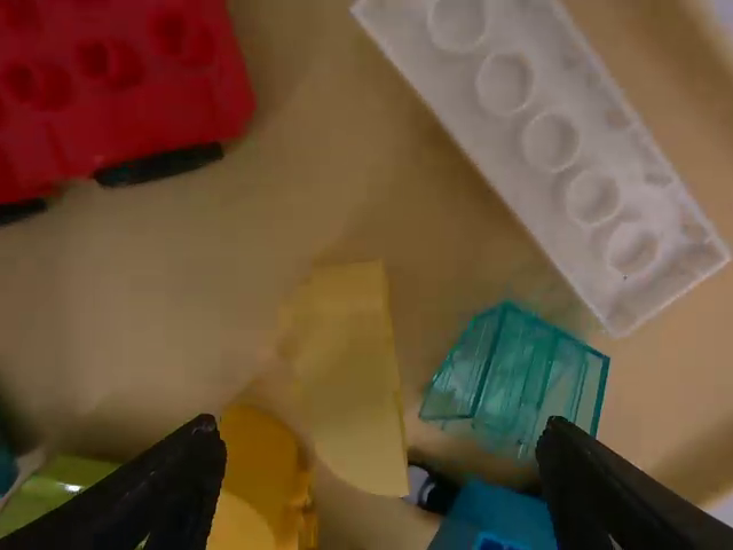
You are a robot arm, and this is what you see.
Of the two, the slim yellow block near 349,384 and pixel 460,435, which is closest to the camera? The slim yellow block near 349,384, I think.
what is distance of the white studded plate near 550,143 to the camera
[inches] It's 3.9 in away.
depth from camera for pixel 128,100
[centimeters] Depth: 8.5 cm.
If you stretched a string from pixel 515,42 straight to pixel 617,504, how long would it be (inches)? The distance is about 3.4 in.
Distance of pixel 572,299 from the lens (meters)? About 0.119 m from the camera.
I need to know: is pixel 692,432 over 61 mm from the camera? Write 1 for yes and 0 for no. 1
